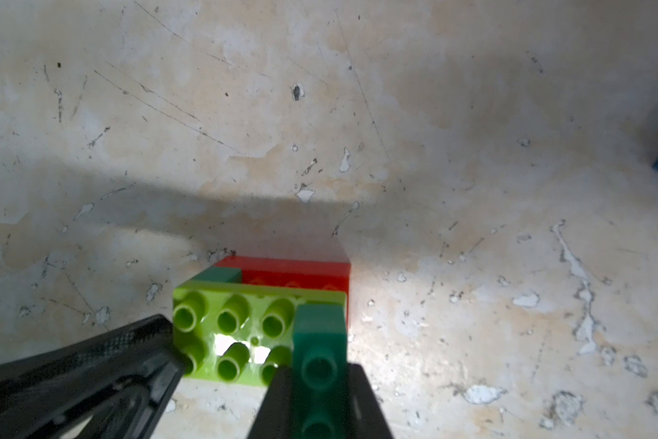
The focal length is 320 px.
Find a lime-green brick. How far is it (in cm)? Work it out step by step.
Location: (233, 320)
Opposite edges: (252, 385), (260, 285)
Size in pixels = sqrt((260 - 252)^2 + (385 - 285)^2) = 100 px
Actual size ≈ 3.3 cm
Distance = focal length * actual size / size in pixels = 320 * 3.3 / 100 = 10.6 cm
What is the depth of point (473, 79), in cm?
14.2
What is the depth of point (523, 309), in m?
0.14
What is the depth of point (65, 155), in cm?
17.5
